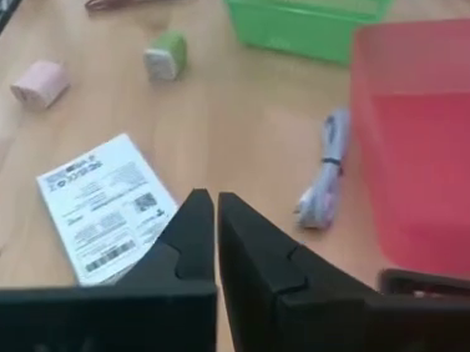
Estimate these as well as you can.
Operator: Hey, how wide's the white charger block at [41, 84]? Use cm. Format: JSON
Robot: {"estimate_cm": 5.3}
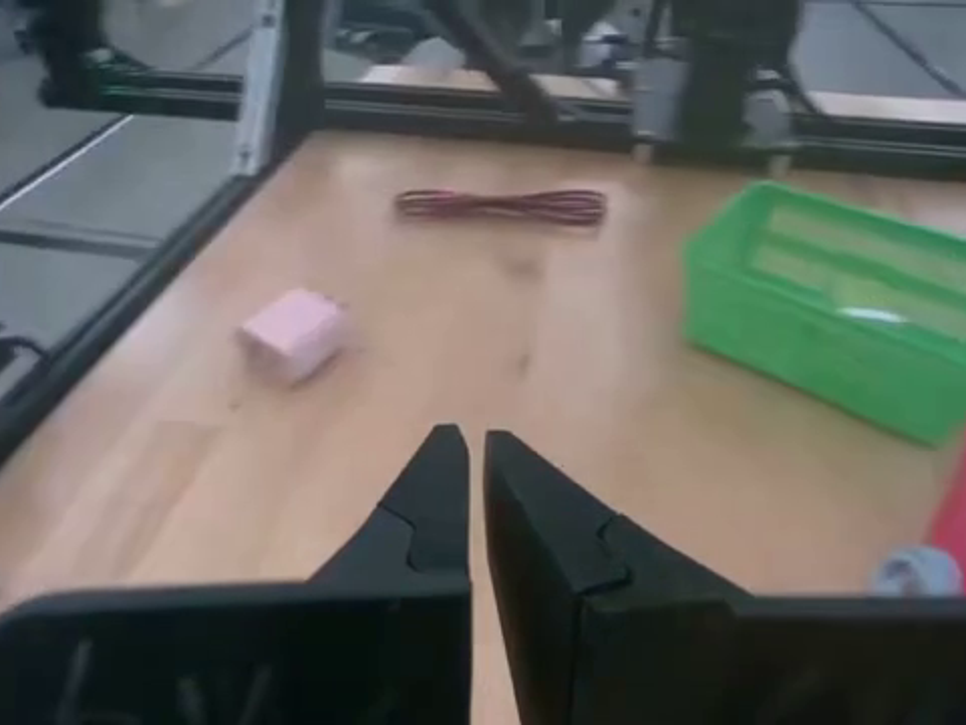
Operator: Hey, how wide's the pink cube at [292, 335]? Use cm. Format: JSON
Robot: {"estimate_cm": 5.4}
